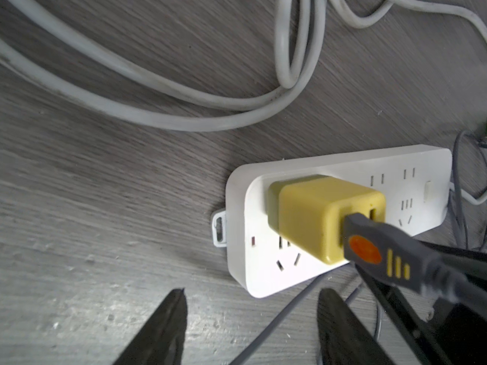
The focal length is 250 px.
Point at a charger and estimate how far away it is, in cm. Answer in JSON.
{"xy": [321, 215], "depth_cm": 10.6}
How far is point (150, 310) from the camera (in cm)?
14.5
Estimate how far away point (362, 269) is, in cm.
11.3
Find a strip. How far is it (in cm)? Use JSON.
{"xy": [423, 166], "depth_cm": 21.8}
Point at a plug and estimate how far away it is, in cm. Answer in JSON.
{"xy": [382, 253], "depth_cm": 10.1}
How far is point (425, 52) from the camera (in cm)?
24.9
